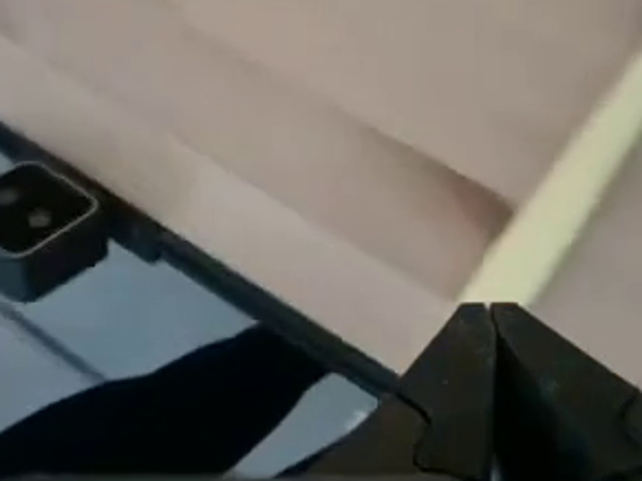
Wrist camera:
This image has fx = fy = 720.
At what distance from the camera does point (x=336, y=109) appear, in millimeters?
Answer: 239mm
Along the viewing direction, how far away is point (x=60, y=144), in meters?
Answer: 0.320m
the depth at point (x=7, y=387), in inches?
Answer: 111.4in
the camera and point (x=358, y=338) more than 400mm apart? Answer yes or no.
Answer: No
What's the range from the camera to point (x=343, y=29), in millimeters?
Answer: 223mm
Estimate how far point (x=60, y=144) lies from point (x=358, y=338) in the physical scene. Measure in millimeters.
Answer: 152mm
